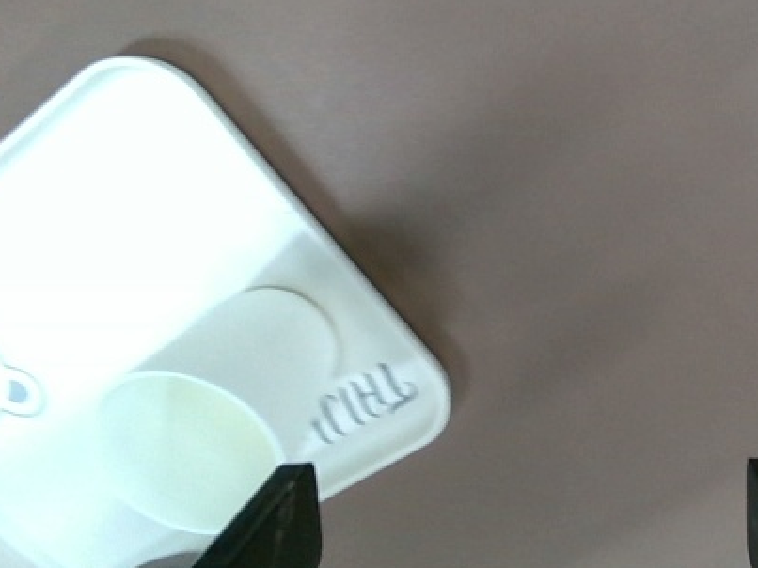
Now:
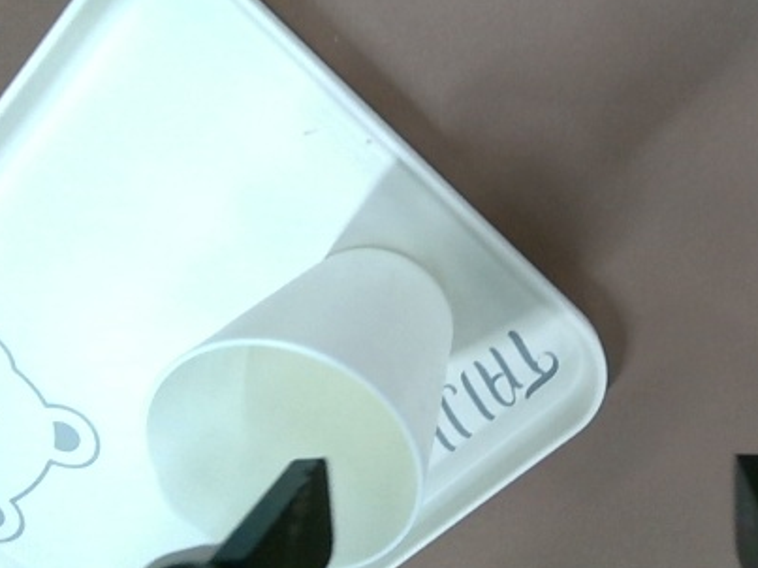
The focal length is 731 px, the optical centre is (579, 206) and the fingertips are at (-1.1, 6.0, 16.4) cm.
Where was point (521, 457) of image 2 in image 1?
[379, 457]
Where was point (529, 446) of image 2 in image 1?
[385, 450]
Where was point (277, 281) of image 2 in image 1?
[202, 301]
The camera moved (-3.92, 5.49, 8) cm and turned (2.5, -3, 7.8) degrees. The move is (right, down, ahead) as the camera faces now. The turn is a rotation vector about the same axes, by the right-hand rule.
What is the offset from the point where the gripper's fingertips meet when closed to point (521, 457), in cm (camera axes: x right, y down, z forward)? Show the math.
Match in image 1: (379, 457)
Lens distortion: small
Without the rotation = (379, 457) rotated by (-2.5, 3, -7.8) degrees = (455, 512)
Parallax in x = 455 - 521 = -66 px
Pixels from centre = 455 - 579 = -124 px
Depth = (focal length * move right - pixels from centre * move ahead) / parallax = (731 * (-3.92) - (-124) * 8) / (-66) = (-2865.52 - (-992)) / (-66) = -1873.52 / (-66) = 28.4 cm
Right of the camera = (x - centre x) * depth / focal length = (521 - 579) * 28.4 / 731 = -2.3 cm
Down from the camera = (y - centre y) * depth / focal length = (457 - 206) * 28.4 / 731 = 9.8 cm
From the fingertips = (right, down, depth) - fingertips = (-2.3, 9.8, 28.4) - (-1.1, 6.0, 16.4) = (-1.2, 3.8, 12.0) cm
Between the fingers? no
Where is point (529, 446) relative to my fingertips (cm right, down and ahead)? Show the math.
Match in image 1: (385, 450)
Lens distortion: small
Without the rotation = (385, 450) rotated by (-2.5, 3, -7.8) degrees = (460, 505)
Parallax in x = 460 - 529 = -69 px
Pixels from centre = 460 - 579 = -119 px
Depth = (focal length * move right - pixels from centre * move ahead) / parallax = (731 * (-3.92) - (-119) * 8) / (-69) = (-2865.52 - (-952)) / (-69) = -1913.52 / (-69) = 27.7 cm
Right of the camera = (x - centre x) * depth / focal length = (529 - 579) * 27.7 / 731 = -1.9 cm
Down from the camera = (y - centre y) * depth / focal length = (446 - 206) * 27.7 / 731 = 9.1 cm
From the fingertips = (right, down, depth) - fingertips = (-1.9, 9.1, 27.7) - (-1.1, 6.0, 16.4) = (-0.8, 3.1, 11.3) cm
Between the fingers? no
